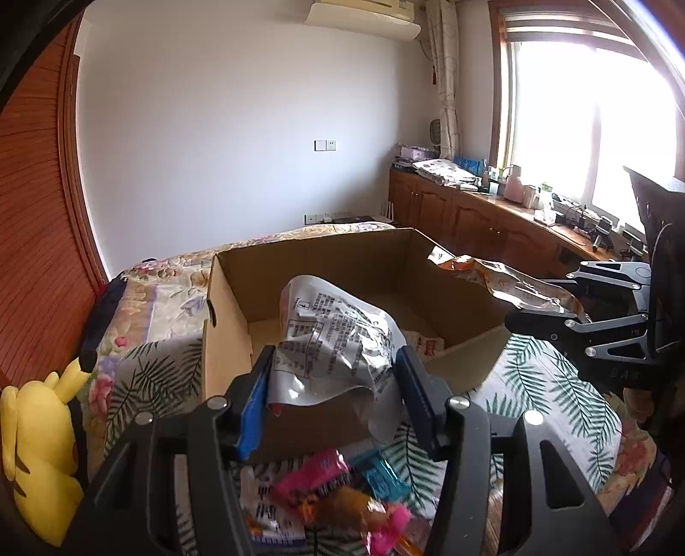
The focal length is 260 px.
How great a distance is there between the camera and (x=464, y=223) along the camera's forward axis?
150.5 cm

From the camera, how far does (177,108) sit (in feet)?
3.99

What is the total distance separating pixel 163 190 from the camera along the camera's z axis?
147.9 cm

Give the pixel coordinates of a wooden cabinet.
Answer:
(471, 218)

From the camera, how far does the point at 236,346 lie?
0.28 meters

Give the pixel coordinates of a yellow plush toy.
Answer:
[39,454]

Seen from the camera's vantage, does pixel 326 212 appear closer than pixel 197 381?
No

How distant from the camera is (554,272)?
97.3 centimetres

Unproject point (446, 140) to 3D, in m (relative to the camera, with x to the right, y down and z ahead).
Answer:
(0.812, -1.103, 1.683)

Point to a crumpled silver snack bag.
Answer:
(337, 338)

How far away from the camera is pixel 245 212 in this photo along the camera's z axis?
184.3cm

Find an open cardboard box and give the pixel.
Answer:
[231,290]

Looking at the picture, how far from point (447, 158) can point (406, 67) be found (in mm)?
914

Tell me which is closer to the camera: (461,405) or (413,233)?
(461,405)

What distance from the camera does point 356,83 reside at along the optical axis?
1.59 meters

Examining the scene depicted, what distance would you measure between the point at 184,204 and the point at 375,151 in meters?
1.55

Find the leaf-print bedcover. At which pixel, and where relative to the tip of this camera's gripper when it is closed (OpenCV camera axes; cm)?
(556,385), offset (32.2, 11.7, 14.0)

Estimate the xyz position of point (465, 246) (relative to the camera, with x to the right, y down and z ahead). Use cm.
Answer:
(80.0, -23.9, 154.4)

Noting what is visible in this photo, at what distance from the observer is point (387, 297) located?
451 millimetres

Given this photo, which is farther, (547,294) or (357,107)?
(357,107)

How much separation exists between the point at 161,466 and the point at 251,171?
195.5 centimetres

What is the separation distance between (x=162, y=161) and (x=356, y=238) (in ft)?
5.86
